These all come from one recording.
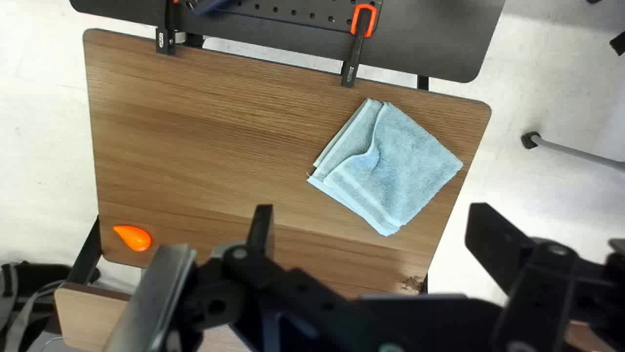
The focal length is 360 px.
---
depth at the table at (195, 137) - 59.5 cm
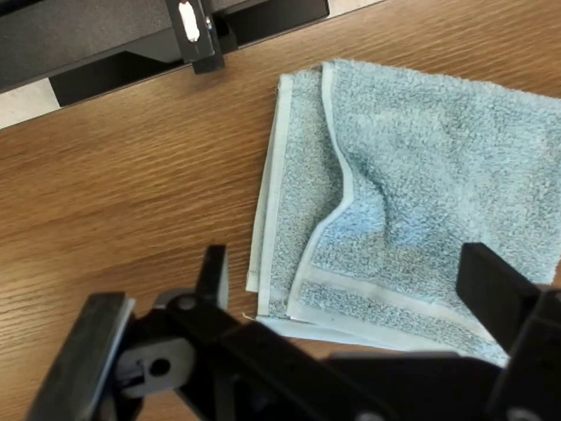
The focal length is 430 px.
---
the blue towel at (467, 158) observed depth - 24.7 cm
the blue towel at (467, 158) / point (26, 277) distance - 29.4 cm
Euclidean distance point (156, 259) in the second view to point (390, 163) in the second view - 16.3 cm
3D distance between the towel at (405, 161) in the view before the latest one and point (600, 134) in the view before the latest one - 96.1 cm
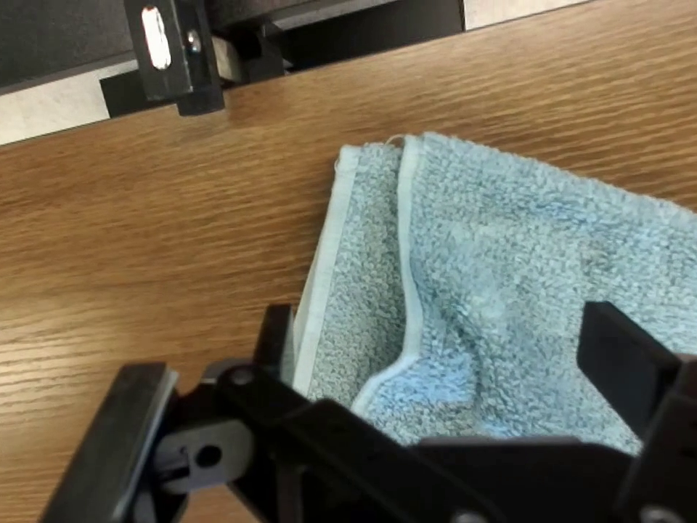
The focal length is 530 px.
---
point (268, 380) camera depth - 11.0 cm
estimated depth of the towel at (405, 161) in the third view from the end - 55.3 cm
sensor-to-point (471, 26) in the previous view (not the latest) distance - 24.6 cm
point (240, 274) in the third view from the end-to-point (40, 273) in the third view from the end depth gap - 139.1 cm
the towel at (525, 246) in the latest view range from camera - 20.2 cm
